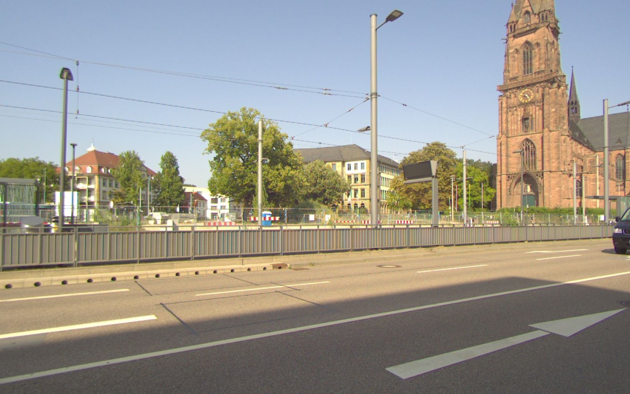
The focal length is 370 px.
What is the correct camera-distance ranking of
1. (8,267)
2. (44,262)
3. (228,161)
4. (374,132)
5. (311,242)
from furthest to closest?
(228,161)
(374,132)
(311,242)
(44,262)
(8,267)

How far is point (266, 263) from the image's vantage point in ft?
35.9

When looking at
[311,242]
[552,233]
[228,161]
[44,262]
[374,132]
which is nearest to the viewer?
[44,262]

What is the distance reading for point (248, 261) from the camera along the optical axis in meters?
11.0

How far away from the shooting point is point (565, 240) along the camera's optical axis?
68.2 ft

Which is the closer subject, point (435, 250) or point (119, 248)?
point (119, 248)

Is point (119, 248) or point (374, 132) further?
point (374, 132)

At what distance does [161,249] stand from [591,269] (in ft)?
36.6

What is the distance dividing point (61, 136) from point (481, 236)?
16.9 m

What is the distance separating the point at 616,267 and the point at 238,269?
32.8ft

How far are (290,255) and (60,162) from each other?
6774mm

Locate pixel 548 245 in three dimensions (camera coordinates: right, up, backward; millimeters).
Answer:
(10751, -2169, -17524)

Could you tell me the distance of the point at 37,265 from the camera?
8.36 m

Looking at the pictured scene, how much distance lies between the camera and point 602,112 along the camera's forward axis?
25.4 metres

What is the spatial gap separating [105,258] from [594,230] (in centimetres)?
2729

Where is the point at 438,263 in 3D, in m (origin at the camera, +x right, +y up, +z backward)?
(3.60, -1.88, -10.97)

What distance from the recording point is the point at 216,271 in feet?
32.8

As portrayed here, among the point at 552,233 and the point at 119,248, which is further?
the point at 552,233

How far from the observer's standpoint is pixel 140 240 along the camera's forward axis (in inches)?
379

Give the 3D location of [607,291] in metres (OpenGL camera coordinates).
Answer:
(5.36, -1.68, -7.02)

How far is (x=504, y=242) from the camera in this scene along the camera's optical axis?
18105 mm

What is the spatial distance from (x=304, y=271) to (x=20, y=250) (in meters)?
6.66

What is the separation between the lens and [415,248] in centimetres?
1511
